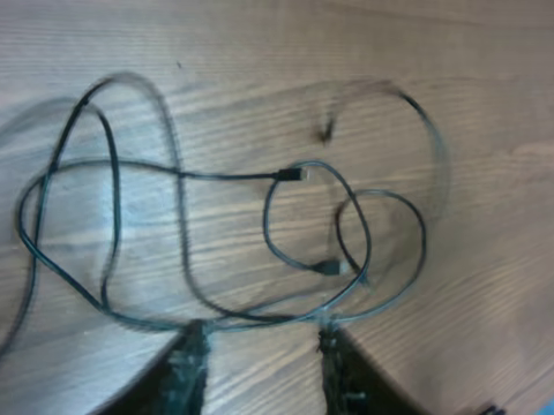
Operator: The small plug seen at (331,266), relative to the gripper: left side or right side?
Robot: I'd say right.
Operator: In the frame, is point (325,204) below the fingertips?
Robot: No.
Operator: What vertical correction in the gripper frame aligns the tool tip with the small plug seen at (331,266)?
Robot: It's 17.6 cm down.
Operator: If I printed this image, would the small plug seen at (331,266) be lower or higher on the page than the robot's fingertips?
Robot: The small plug seen at (331,266) is higher in the image.
